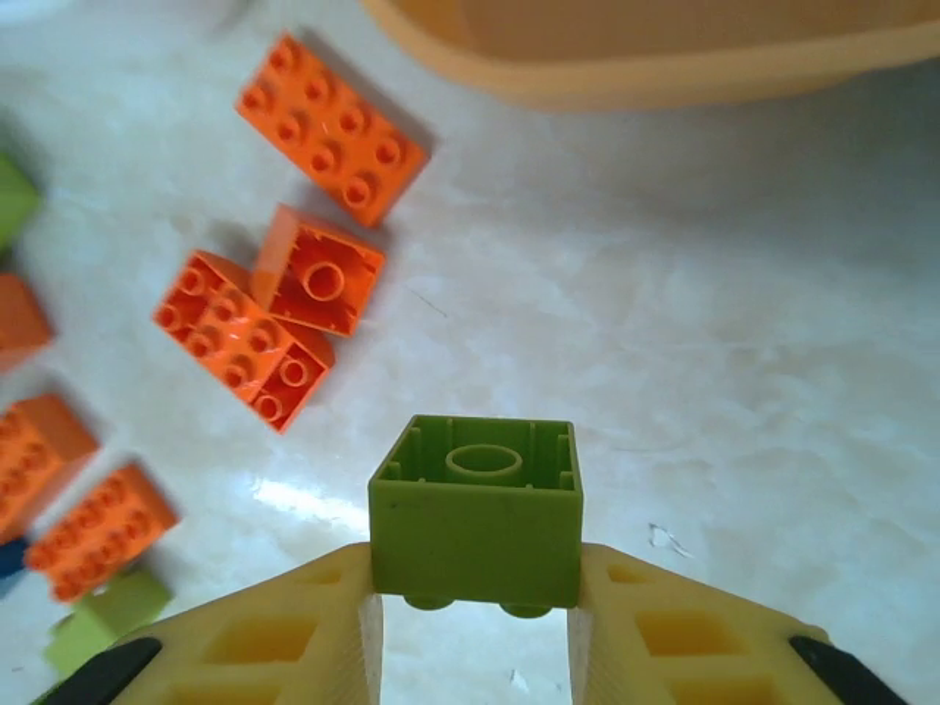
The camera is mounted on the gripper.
Q1. Is the lime green square lego at (473, 514) too wide for gripper fingers that max out at 0.059m? Write 1 for yes and 0 for no.
A1. 0

Q2. Direction check: does moving the orange container at (661, 44) to the lime green square lego at (473, 514) mean going left or right in the image?
A2. left

Q3. With respect to the camera, is the lime green square lego at (473, 514) moved farther or closer when it's brought to the orange container at (661, 44)?
A3. farther

